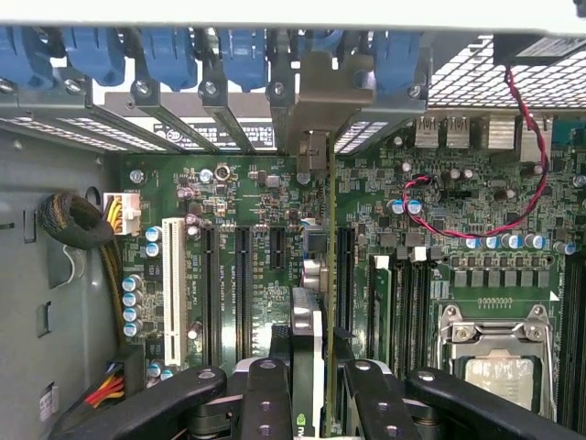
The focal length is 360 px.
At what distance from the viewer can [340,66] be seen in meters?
0.10

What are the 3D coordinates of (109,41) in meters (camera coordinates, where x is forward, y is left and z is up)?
(0.094, 0.048, 0.048)

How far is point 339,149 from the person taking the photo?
18.9 centimetres

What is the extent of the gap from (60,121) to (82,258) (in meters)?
0.08

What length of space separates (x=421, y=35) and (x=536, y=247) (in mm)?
171

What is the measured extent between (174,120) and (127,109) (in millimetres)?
16

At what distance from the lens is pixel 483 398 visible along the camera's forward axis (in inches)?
3.59

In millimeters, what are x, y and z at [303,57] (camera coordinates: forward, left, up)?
(102, -3, 48)

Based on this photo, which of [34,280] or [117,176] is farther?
[117,176]

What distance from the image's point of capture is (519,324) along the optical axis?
22.2 centimetres

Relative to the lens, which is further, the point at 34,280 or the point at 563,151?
the point at 563,151

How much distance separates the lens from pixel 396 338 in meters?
0.22

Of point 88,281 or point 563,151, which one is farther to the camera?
point 563,151

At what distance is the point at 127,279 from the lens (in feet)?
0.70

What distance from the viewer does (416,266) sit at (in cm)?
21.4

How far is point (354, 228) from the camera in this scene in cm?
21.7

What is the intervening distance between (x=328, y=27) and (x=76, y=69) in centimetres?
7.9
